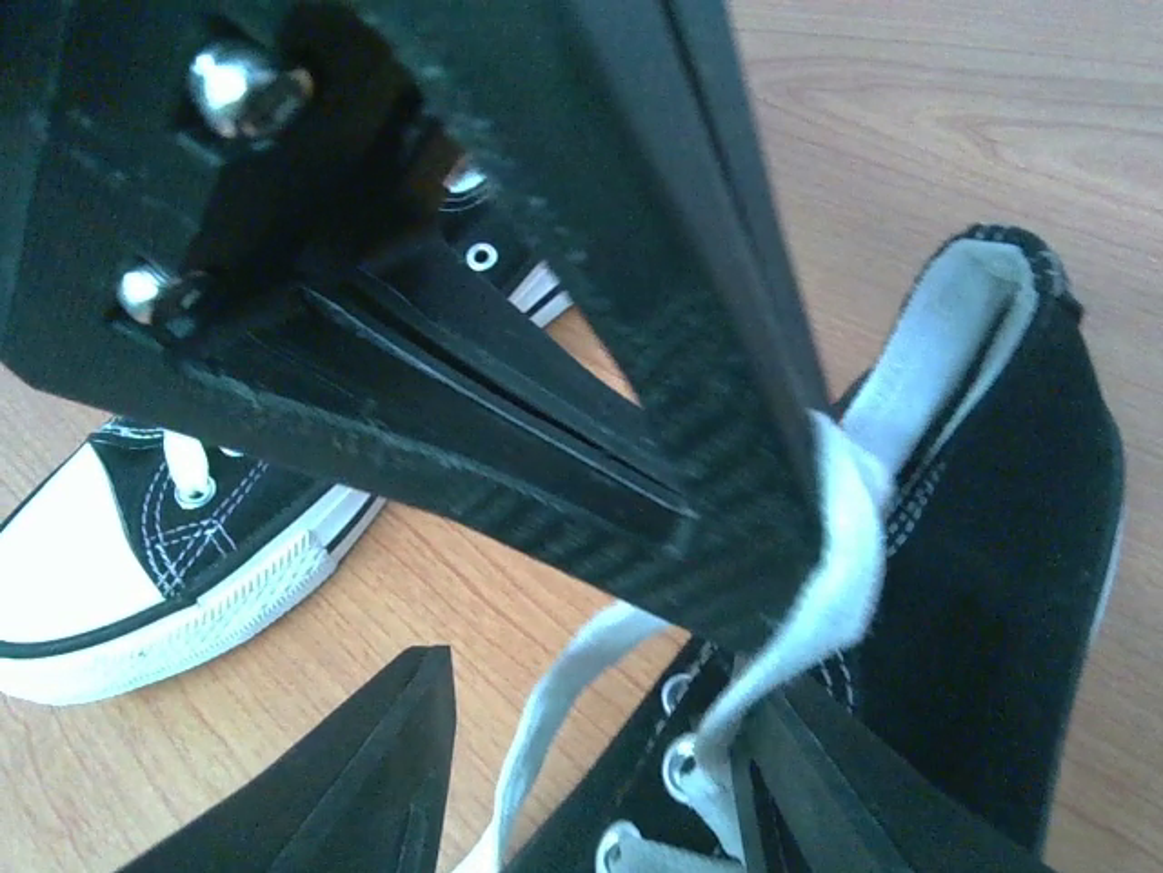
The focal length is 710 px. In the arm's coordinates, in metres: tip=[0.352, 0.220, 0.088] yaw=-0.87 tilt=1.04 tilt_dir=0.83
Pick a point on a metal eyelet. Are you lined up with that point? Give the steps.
Metal eyelet: pixel (607, 841)
Spot straight below the gripper: (630, 734)
Error right in the image ≈ -0.002 m
Error up in the image ≈ -0.017 m
Image right, in the arm's axes = (cos(yaw), sin(yaw)) = (cos(-0.87), sin(-0.87)) = (0.645, -0.764)
Image up, in the arm's axes = (-sin(yaw), cos(yaw)) = (0.764, 0.645)
Move = error right × image right + error up × image up = -0.002 × (0.645, -0.764) + (-0.017) × (0.764, 0.645) = (-0.014, -0.009) m
New position = tip + move = (0.352, 0.220) + (-0.014, -0.009) = (0.338, 0.211) m
Length of the move = √((-0.014)² + (-0.009)²) = 0.017 m
Lined up (within 0.02 m)? 0.017 < 0.02, so yes
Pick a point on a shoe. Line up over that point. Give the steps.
Shoe: pixel (984, 413)
Spot straight below the gripper: (630, 734)
Error right in the image ≈ 0.069 m
Error up in the image ≈ 0.052 m
Image right, in the arm's axes = (cos(yaw), sin(yaw)) = (cos(-0.87), sin(-0.87)) = (0.645, -0.764)
Image up, in the arm's axes = (-sin(yaw), cos(yaw)) = (0.764, 0.645)
Move = error right × image right + error up × image up = 0.069 × (0.645, -0.764) + 0.052 × (0.764, 0.645) = (0.084, -0.019) m
New position = tip + move = (0.352, 0.220) + (0.084, -0.019) = (0.436, 0.201) m
Length of the move = √(0.084² + (-0.019)²) = 0.086 m
Lined up already (within 0.02 m)? 0.086 ≥ 0.02, so no
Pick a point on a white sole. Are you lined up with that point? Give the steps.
White sole: pixel (293, 564)
Spot straight below the gripper: (630, 734)
Error right in the image ≈ -0.094 m
Error up in the image ≈ 0.049 m
Image right, in the arm's axes = (cos(yaw), sin(yaw)) = (cos(-0.87), sin(-0.87)) = (0.645, -0.764)
Image up, in the arm's axes = (-sin(yaw), cos(yaw)) = (0.764, 0.645)
Move = error right × image right + error up × image up = -0.094 × (0.645, -0.764) + 0.049 × (0.764, 0.645) = (-0.023, 0.103) m
New position = tip + move = (0.352, 0.220) + (-0.023, 0.103) = (0.329, 0.323) m
Length of the move = √((-0.023)² + 0.103²) = 0.106 m
Lined up (within 0.02 m)? 0.106 ≥ 0.02, so no
